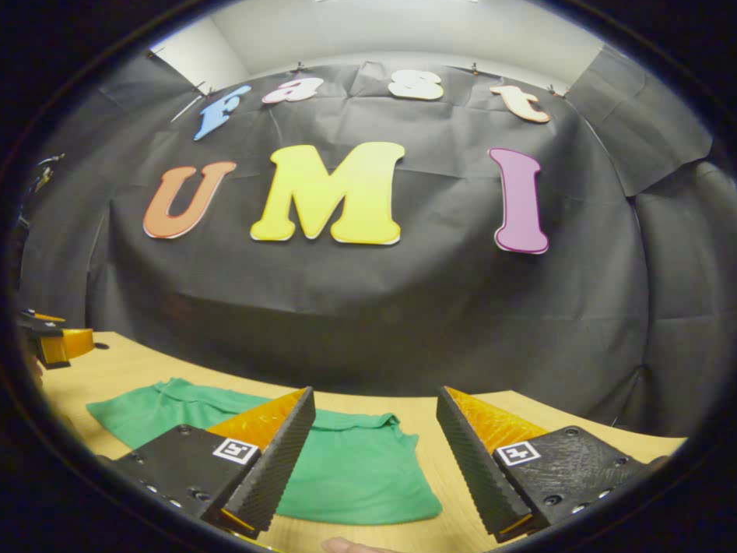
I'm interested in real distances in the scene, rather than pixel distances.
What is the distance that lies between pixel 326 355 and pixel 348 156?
1.795 feet

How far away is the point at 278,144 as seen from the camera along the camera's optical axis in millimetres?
604

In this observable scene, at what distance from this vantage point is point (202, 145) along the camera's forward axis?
0.63 meters

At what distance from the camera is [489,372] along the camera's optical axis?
1.571ft

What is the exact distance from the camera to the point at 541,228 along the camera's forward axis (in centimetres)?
48.5

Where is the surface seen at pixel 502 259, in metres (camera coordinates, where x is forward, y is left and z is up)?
(0.490, -0.292, 0.044)

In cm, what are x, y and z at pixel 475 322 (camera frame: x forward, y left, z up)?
(48.9, -22.7, -11.1)

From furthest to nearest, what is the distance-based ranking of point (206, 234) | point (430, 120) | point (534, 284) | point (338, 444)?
point (430, 120) > point (206, 234) > point (534, 284) > point (338, 444)

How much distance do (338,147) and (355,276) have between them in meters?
0.41

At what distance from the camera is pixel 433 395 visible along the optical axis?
484mm

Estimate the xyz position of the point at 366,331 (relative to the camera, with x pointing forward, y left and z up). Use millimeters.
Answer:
(499, 5, -127)

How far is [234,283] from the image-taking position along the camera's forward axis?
1.676 feet

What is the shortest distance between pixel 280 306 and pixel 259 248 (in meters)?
0.16

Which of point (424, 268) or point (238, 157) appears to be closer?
point (424, 268)

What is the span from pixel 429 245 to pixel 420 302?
5.36 inches

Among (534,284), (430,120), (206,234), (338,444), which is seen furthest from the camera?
(430,120)

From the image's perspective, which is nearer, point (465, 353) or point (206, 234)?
point (465, 353)

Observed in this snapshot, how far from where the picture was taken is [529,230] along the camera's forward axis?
19.05 inches

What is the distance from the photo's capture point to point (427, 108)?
616mm

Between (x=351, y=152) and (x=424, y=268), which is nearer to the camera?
(x=424, y=268)

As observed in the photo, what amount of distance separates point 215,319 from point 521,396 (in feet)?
2.41

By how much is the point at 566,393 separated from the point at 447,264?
0.50m

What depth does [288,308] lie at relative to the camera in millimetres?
502
